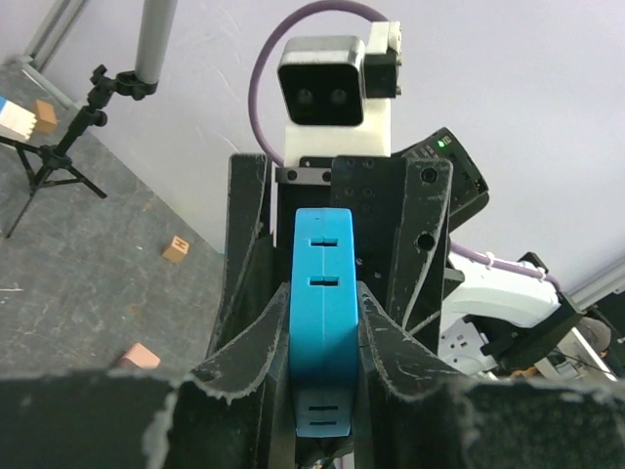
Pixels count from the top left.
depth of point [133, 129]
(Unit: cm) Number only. 83
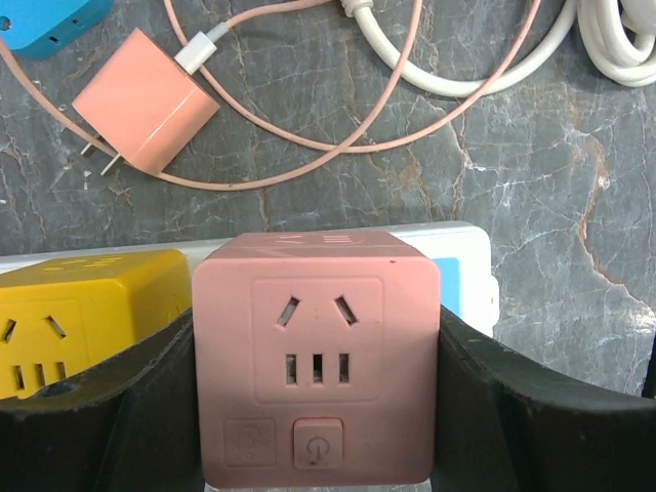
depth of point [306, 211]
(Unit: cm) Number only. 21
